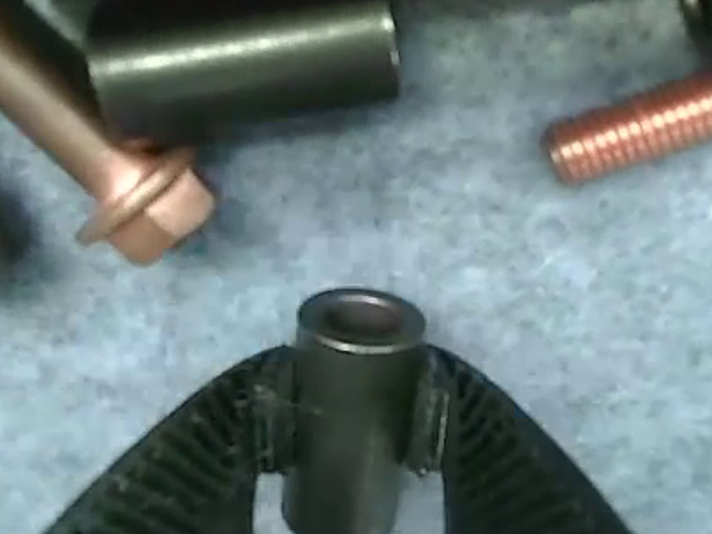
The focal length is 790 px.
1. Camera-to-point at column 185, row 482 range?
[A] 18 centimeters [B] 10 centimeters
B
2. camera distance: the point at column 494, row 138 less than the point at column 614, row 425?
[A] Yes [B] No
A
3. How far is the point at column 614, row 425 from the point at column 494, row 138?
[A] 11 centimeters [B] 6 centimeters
B
